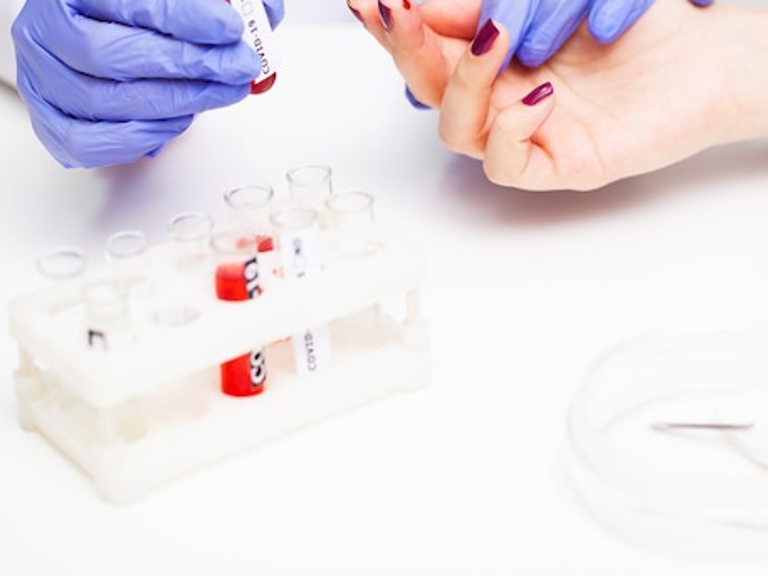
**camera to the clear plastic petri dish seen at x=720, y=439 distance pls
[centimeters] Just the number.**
70.1

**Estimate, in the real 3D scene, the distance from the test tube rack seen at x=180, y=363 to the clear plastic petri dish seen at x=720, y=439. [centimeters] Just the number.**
18.6

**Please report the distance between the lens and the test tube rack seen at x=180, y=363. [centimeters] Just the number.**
67.5

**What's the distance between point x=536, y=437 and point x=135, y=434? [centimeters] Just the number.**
13.9

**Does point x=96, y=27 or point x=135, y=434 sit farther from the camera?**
point x=96, y=27

